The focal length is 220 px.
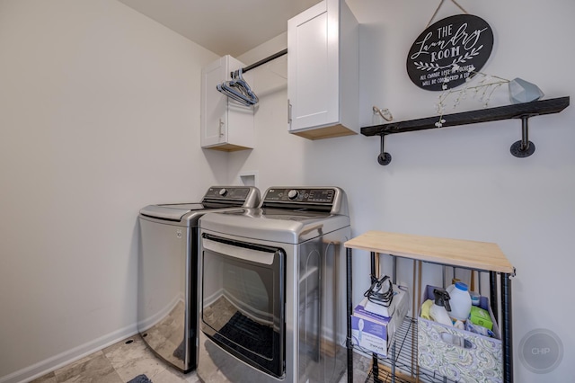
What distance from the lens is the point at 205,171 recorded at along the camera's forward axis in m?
2.27

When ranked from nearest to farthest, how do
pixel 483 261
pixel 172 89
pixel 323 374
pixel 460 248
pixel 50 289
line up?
pixel 483 261 < pixel 460 248 < pixel 323 374 < pixel 50 289 < pixel 172 89

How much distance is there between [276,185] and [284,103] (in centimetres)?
73

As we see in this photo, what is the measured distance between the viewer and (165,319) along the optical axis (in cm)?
145

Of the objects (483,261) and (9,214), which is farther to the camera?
(9,214)

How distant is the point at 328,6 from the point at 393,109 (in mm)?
741

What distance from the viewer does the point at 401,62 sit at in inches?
55.2

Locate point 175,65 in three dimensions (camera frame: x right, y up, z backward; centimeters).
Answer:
(-102, 115, -203)

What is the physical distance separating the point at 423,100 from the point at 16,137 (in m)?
2.40

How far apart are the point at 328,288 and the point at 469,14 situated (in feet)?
5.42

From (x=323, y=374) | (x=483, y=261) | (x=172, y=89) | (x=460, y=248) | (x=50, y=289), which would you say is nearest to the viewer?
(x=483, y=261)

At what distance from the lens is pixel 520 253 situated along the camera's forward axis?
107 centimetres

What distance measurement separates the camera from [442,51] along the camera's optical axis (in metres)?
1.25

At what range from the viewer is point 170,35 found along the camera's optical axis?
6.52ft

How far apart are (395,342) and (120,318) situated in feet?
6.32

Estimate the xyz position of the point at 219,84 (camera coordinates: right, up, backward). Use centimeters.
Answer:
(-62, 98, -203)

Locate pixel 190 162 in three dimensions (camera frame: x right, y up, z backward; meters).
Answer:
(-0.94, 0.28, -2.14)

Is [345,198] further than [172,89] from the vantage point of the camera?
No

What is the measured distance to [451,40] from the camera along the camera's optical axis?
48.2 inches

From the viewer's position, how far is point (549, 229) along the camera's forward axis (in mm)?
1014

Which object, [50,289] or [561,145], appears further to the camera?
[50,289]

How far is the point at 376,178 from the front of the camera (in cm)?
149

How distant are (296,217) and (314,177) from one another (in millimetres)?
631
